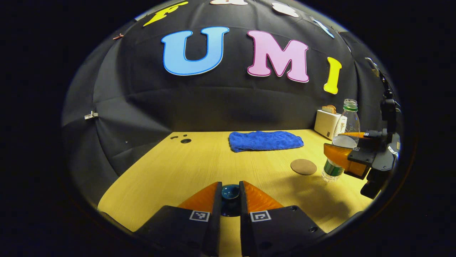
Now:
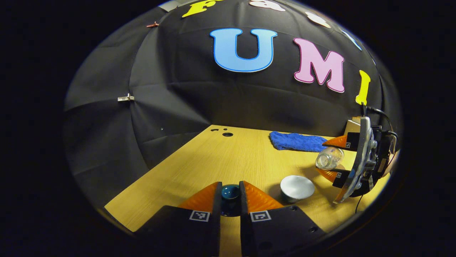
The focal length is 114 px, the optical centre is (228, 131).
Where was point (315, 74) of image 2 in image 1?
[271, 66]
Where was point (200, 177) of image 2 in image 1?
[152, 189]
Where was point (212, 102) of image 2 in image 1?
[167, 110]
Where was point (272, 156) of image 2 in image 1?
[228, 160]
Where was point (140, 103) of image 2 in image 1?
[104, 119]
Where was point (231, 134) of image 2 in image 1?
[190, 140]
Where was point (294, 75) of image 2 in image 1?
[248, 70]
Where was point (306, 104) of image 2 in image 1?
[265, 99]
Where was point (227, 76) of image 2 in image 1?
[178, 81]
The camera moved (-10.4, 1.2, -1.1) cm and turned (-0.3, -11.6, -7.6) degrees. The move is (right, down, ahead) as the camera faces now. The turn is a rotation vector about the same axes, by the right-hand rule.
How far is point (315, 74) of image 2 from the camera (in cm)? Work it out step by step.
Match in image 1: (271, 66)
Lens distortion: too large to triangulate
Depth ≈ 39.6 cm
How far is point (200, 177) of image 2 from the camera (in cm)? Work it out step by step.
Match in image 1: (152, 189)
Lens distortion: too large to triangulate
Depth ≈ 27.3 cm
